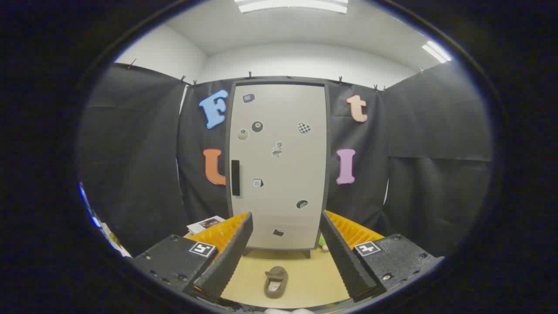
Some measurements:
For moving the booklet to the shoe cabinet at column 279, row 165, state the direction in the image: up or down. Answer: up
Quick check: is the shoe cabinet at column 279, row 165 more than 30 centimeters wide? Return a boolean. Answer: true
